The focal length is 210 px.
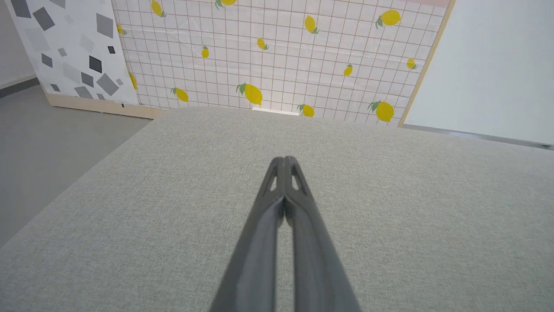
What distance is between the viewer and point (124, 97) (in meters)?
1.03

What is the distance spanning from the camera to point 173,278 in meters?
0.18

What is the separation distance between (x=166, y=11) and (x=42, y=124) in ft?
2.86

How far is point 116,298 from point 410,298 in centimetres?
24.1

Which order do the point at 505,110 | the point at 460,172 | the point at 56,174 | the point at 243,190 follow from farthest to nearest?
the point at 505,110
the point at 56,174
the point at 460,172
the point at 243,190

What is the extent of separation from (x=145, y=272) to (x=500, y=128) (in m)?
1.63

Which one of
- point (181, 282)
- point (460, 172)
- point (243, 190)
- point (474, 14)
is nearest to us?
point (181, 282)

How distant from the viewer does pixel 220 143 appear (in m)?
0.34

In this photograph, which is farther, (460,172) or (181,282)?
(460,172)

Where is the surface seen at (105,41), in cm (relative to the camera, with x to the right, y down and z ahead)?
(-72.2, -45.4, 88.3)

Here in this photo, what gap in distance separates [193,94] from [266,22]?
0.45 meters

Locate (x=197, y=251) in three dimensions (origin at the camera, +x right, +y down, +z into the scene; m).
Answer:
(-0.071, 0.096, 0.195)

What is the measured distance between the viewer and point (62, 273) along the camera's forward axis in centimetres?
17.4

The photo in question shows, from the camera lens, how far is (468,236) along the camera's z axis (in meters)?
0.22

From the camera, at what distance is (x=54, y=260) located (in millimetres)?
183

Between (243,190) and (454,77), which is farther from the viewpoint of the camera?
(454,77)

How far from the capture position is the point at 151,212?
0.754ft

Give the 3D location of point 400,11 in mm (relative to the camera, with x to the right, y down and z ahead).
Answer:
(437, -474, 724)

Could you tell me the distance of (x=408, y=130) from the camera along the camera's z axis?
0.44 meters

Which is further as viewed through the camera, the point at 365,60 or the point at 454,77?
the point at 454,77

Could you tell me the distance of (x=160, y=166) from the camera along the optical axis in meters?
0.29

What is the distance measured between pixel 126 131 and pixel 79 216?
93.4cm

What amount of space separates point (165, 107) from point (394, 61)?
102.7 cm
